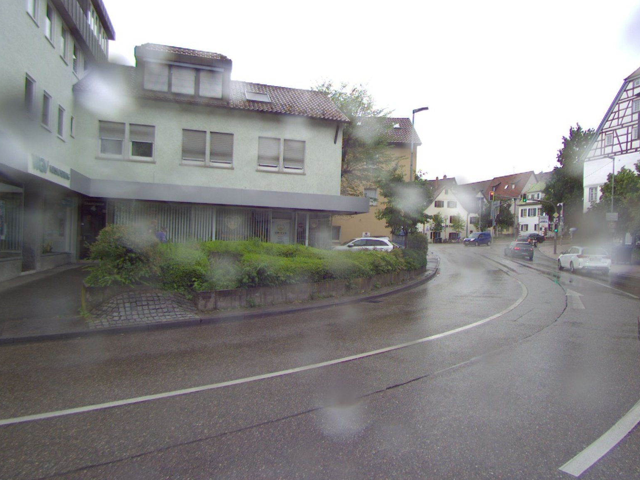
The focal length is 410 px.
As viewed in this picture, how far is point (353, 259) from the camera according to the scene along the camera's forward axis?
41.6ft

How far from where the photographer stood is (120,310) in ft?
25.5

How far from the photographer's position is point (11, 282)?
395 inches

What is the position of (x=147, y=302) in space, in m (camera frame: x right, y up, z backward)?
(-3.44, -1.19, -8.10)

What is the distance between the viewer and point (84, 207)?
18916 millimetres

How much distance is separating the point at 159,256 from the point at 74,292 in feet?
8.36

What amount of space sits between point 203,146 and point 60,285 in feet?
30.1

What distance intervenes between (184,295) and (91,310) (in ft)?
5.99

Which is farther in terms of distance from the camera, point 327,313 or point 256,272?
point 327,313

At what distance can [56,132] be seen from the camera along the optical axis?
48.4ft

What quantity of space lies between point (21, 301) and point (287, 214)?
12.3 meters

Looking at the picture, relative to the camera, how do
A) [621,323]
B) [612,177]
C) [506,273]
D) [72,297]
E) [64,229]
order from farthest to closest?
[612,177]
[506,273]
[64,229]
[72,297]
[621,323]

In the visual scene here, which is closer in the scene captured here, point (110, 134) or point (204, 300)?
point (204, 300)

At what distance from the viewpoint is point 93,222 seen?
20.0 m

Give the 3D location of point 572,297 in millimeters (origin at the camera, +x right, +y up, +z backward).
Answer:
(6853, -1509, -11260)

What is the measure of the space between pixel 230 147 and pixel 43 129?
22.9ft

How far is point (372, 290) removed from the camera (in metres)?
12.9

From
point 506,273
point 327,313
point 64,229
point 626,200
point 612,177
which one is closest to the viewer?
point 327,313

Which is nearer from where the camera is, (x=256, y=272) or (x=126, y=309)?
(x=126, y=309)

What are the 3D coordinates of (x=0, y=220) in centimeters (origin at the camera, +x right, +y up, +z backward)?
(-845, 48, -1069)

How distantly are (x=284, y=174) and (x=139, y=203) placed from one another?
6.31m

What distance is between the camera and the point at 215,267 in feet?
29.5

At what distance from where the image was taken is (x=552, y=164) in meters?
72.3
